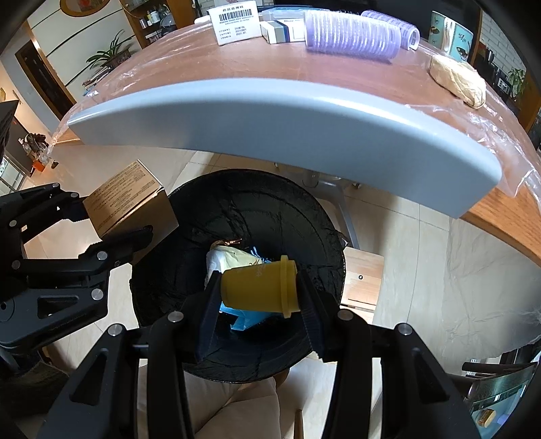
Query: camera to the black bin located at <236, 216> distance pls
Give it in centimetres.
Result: In camera coordinates, the black bin located at <236, 216> has a depth of 30.5 centimetres.
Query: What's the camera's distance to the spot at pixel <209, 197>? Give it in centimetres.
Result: In camera coordinates, the spot at pixel <209, 197> has a depth of 27.1 centimetres.
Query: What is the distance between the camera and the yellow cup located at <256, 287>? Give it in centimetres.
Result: The yellow cup located at <256, 287> lies at roughly 10.7 centimetres from the camera.
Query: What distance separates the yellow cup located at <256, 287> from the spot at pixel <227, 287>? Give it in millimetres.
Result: The spot at pixel <227, 287> lies at a distance from the yellow cup located at <256, 287> of about 17 millimetres.
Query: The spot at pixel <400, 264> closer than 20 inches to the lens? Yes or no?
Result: no
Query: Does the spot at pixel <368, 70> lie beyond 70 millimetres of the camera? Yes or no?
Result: yes
